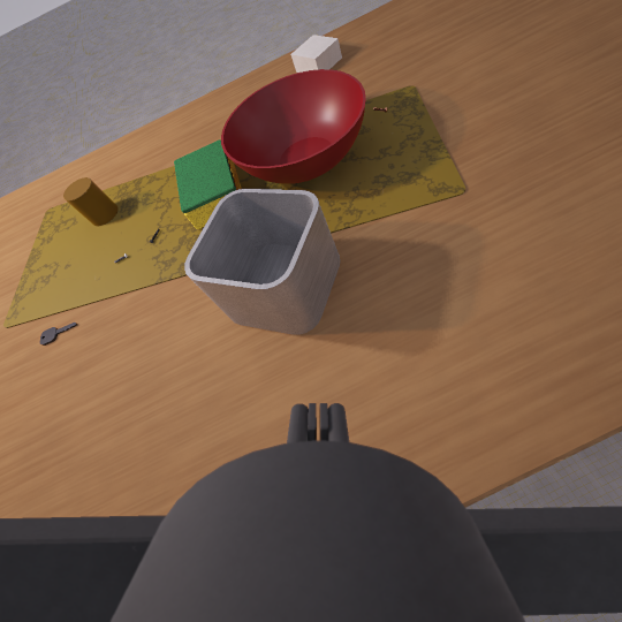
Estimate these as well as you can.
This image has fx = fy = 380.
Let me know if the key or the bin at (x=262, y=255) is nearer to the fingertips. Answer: bin
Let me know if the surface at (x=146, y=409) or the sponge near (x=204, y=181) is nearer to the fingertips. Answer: surface at (x=146, y=409)
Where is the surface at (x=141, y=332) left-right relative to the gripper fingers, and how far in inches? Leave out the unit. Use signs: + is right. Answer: -7.5
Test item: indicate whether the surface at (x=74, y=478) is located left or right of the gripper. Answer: left
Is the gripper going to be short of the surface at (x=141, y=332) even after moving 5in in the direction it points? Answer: Yes
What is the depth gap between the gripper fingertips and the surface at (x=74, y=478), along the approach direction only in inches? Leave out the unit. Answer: 7.7
